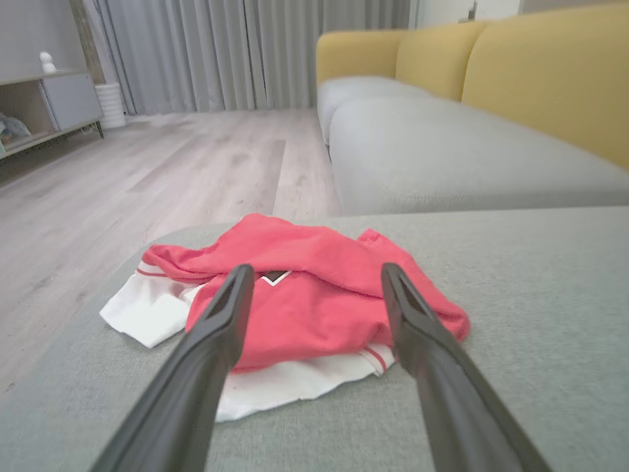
1. Who's closer to the camera, the sofa at column 585, row 84 or pixel column 161, row 29?
The sofa at column 585, row 84.
2. Pixel column 566, row 313 vs pixel column 110, row 305: is the first one farther from the camera? Reply YES or NO.
NO.
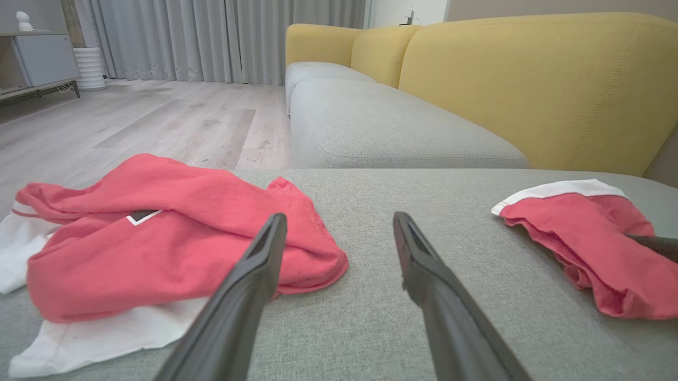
3. Who's closer to the camera, the pale wooden floor at column 169, row 119 or the yellow backrest at column 536, row 86?
The yellow backrest.
4. Pixel column 588, row 350 vs pixel column 267, row 118: is the first one farther from the camera? Reply YES or NO.
NO.
